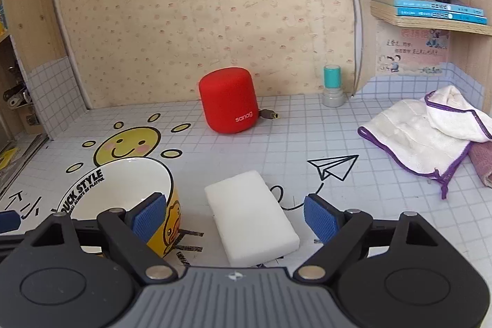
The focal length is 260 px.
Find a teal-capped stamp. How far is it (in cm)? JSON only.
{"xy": [332, 85], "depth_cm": 38.2}
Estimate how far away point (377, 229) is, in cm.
7.9
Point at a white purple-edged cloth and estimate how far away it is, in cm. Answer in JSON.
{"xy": [424, 134], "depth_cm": 27.2}
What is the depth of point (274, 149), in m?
0.330
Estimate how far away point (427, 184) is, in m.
0.219
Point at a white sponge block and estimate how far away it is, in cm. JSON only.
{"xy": [252, 218], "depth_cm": 21.6}
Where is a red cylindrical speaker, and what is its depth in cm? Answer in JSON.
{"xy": [227, 101], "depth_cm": 34.5}
